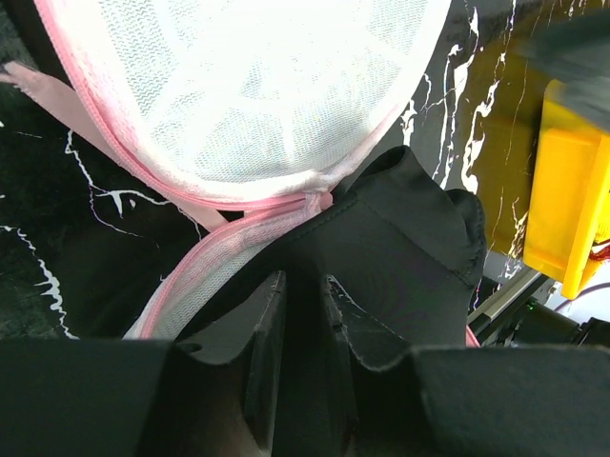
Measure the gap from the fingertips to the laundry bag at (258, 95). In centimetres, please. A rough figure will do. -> 7
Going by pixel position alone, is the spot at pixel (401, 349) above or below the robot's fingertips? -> below
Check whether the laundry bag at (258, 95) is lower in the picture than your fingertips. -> no
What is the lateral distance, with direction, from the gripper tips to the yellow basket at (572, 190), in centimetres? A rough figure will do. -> right 23
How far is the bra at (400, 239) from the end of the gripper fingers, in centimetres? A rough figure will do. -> 5
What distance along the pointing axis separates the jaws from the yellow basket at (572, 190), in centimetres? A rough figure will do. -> 15
